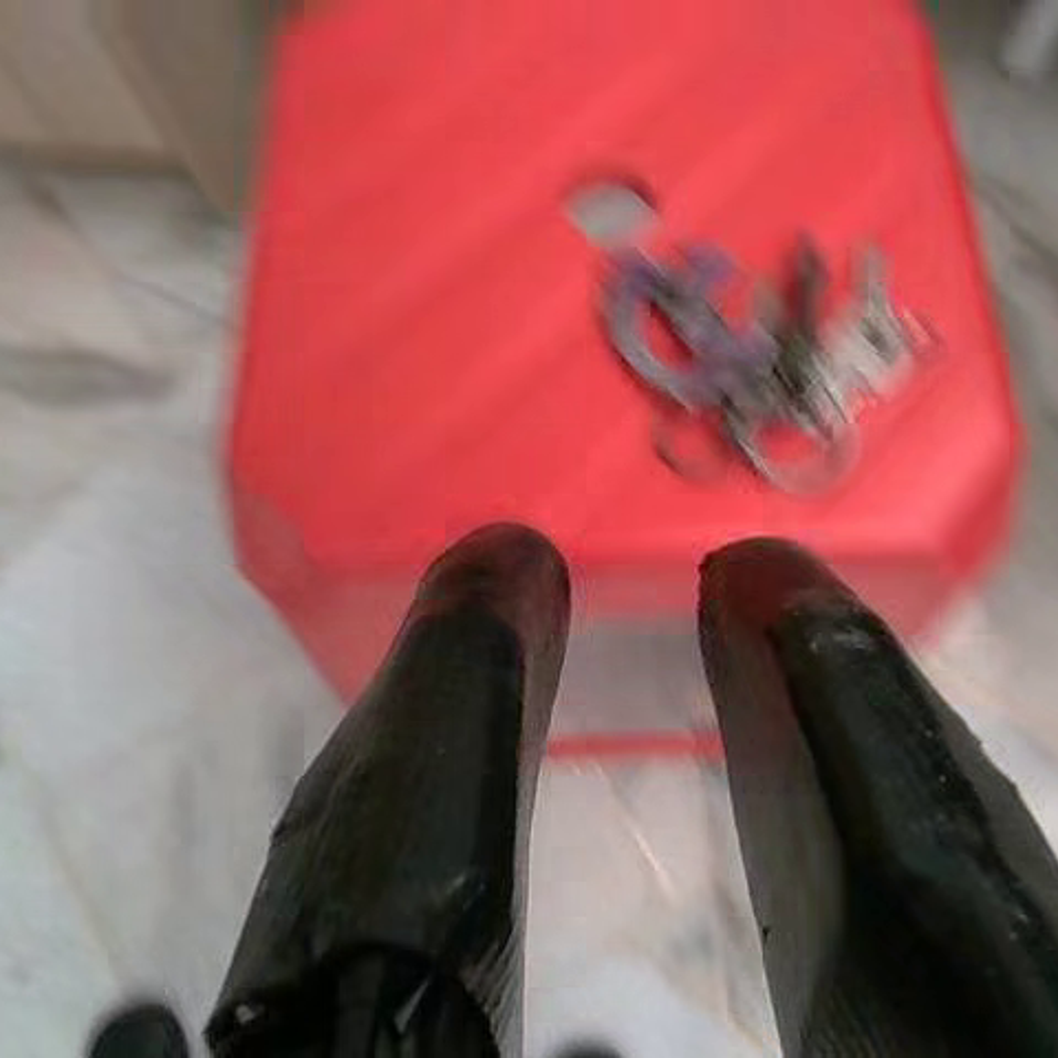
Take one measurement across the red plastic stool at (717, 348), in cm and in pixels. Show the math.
True span ≈ 25.1 cm
Endpoints: (241, 348), (1003, 348)
Span in the image = 1003 - 241 = 762 px
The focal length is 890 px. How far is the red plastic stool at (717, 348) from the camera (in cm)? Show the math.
Depth = focal length × true span / span in the image = 890 × 25.1 / 762 = 29.3 cm
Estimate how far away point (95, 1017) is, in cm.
62.3
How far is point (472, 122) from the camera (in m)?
0.325
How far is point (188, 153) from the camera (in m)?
0.779
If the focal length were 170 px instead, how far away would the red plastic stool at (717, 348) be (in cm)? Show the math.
Depth = focal length × true span / span in the image = 170 × 25.1 / 762 = 5.6 cm
